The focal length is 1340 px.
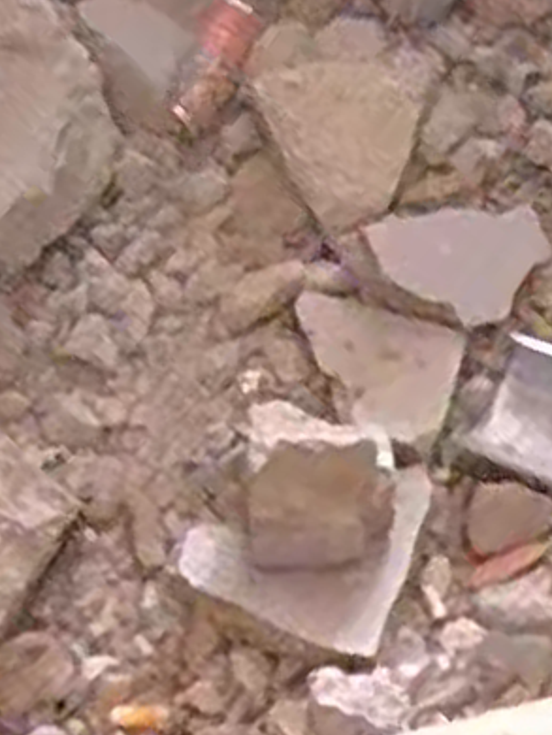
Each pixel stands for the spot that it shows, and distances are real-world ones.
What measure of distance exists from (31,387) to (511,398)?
0.252 metres

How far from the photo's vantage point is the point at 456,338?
71.9cm

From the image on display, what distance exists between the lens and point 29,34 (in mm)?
746

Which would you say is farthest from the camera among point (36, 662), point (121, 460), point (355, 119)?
point (355, 119)

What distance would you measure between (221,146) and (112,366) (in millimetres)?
151

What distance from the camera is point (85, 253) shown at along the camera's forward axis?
75.6 centimetres

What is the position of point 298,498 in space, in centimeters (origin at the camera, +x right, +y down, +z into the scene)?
(1.0, 5.9, 62.8)

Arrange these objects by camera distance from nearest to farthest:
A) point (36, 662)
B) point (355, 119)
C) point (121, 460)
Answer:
point (36, 662) < point (121, 460) < point (355, 119)

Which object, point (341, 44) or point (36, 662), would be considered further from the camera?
point (341, 44)

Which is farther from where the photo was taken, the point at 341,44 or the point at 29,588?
the point at 341,44

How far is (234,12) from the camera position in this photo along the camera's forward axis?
813mm

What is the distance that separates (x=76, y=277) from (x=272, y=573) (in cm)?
21.6

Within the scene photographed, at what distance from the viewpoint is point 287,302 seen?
2.429 ft

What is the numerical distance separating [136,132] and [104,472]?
0.203 meters

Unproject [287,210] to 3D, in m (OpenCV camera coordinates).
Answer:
(0.006, -0.090, 0.766)

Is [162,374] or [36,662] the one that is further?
[162,374]

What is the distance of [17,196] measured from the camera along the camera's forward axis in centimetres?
75.0

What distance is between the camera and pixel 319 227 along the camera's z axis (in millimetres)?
760

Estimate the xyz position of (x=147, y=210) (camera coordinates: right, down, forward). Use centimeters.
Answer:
(-7.4, -9.1, 77.0)

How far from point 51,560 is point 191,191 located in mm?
231

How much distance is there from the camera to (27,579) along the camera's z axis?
25.91 inches

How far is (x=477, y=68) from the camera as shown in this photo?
2.640 feet

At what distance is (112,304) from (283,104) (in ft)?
0.528
